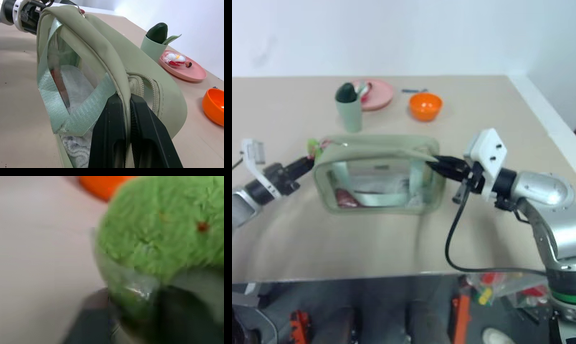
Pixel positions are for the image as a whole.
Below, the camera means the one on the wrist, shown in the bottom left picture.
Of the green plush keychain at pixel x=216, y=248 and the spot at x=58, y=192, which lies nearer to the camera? The green plush keychain at pixel x=216, y=248.
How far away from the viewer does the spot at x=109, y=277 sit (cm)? Roughly 9.6 centimeters.
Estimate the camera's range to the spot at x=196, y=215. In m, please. Roughly 0.093 meters.
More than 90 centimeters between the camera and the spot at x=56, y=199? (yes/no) No.
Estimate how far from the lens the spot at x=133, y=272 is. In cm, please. Roughly 9.4 centimeters.
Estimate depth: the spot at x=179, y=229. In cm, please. Roughly 9.3 centimeters.
